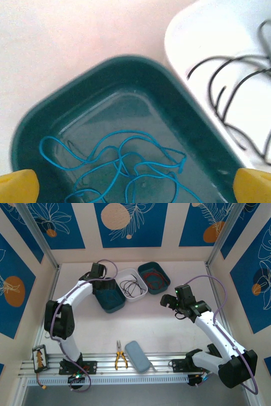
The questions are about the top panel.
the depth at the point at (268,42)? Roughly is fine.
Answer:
26 cm
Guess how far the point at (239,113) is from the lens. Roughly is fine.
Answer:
25 cm
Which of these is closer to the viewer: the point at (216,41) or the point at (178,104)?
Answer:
the point at (178,104)
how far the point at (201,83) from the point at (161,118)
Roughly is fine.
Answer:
7 cm
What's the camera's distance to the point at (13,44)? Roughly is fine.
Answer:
25 cm
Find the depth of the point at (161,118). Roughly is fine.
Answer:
24 cm
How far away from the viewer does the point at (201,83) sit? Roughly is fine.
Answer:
25 cm
